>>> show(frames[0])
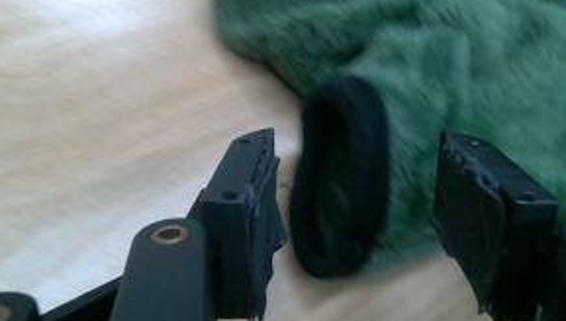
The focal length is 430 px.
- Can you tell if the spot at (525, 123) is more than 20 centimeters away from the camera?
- no
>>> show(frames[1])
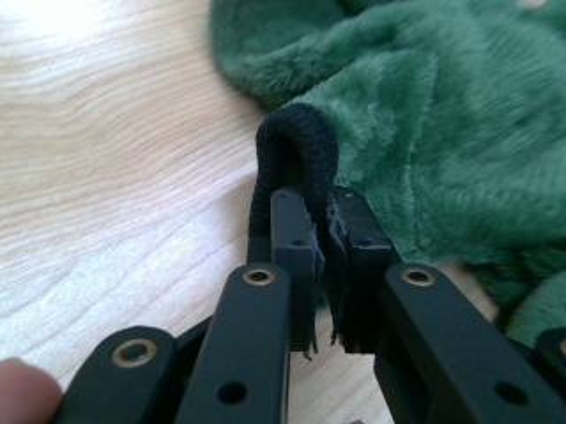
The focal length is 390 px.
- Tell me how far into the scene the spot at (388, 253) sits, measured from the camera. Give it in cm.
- 7.4 centimeters
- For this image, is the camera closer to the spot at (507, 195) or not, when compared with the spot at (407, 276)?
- no
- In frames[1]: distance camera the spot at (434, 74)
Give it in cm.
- 12.2 centimeters
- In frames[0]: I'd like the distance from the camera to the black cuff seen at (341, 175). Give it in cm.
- 10.2 centimeters
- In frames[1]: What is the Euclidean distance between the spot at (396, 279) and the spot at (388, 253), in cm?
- 0.7 centimeters
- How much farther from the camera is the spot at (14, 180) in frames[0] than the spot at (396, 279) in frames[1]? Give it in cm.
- 4.3 centimeters
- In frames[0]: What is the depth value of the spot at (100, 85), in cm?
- 13.0 centimeters
